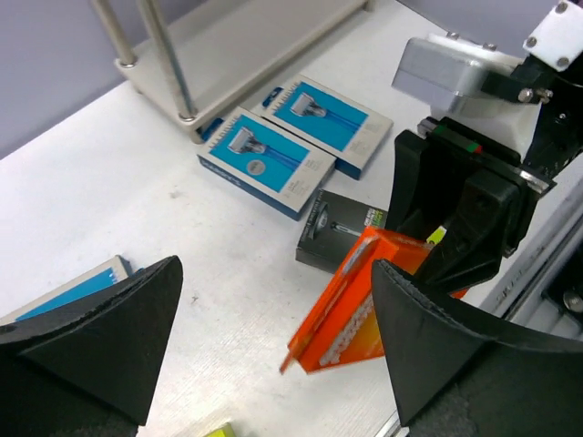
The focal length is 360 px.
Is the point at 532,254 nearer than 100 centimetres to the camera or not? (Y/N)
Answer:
Y
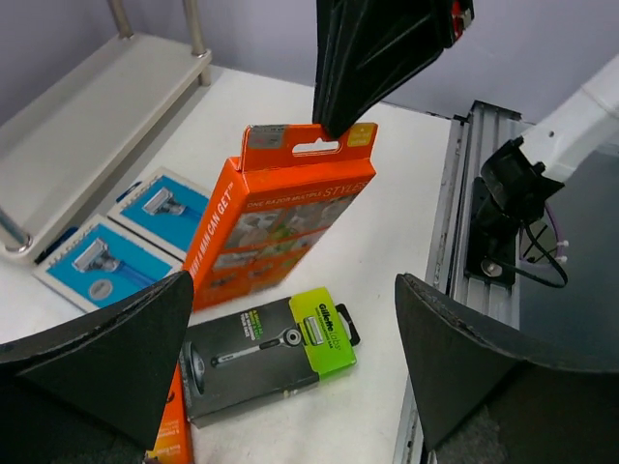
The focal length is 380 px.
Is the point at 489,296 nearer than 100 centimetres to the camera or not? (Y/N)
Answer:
Y
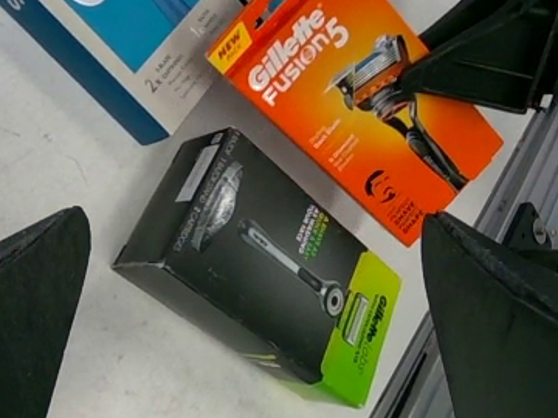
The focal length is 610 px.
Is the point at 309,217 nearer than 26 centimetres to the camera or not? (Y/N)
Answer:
N
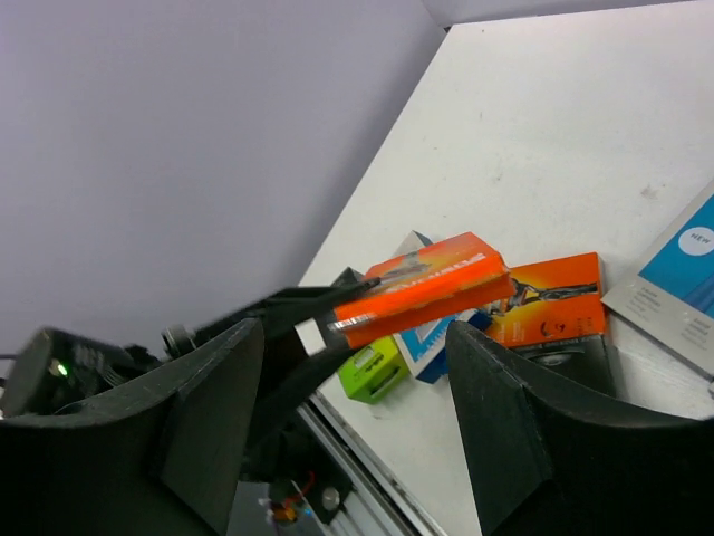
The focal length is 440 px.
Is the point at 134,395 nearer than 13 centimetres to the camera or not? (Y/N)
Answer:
Y
